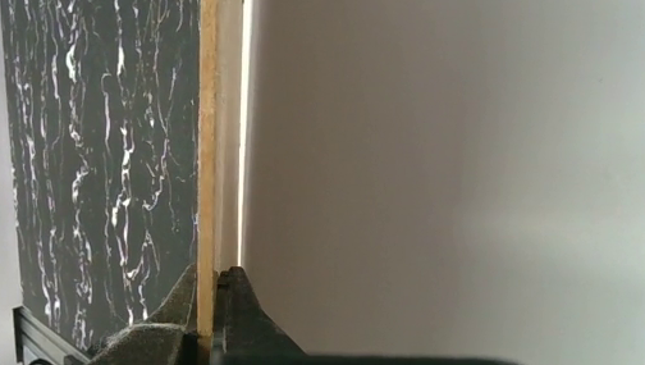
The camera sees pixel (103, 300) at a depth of 0.604 meters.
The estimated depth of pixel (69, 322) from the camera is 0.682 meters.
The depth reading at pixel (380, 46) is 0.299 meters.
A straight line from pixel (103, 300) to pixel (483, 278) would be 0.466 meters long.
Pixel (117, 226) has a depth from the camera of 0.564 meters.
